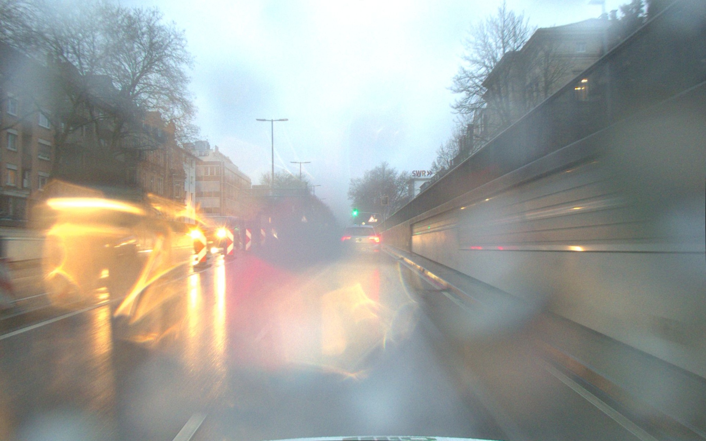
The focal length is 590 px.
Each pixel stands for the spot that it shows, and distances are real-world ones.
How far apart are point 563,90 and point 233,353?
18.5 m

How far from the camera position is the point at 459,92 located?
40.9m

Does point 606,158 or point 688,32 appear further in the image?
point 606,158

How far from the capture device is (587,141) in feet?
23.9

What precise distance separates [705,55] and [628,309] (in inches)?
101

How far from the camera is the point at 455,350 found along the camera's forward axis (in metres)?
7.23

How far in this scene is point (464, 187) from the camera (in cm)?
1696

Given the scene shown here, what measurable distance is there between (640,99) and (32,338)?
9618 mm

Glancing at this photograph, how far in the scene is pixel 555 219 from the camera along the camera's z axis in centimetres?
882

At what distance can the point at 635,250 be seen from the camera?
6366mm

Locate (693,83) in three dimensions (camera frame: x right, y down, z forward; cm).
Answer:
(324, -123, 574)

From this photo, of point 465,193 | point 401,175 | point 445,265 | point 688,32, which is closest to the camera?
point 688,32

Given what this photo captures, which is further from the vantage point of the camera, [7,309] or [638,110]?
[7,309]

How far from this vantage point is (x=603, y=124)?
7.69 metres

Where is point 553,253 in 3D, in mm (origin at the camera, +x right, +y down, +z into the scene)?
(2868, 512, 8751)

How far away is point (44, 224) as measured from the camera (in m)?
9.89

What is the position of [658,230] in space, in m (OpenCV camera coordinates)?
(2.99, 0.13, 5.94)

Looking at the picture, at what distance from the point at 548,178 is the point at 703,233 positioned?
13.5ft

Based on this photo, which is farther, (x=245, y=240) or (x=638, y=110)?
(x=245, y=240)

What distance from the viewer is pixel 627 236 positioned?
6.57 metres

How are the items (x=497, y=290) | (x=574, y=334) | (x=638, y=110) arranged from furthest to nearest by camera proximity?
(x=497, y=290) → (x=574, y=334) → (x=638, y=110)

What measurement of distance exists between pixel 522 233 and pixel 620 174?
12.8 feet

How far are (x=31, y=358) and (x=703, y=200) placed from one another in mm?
9774
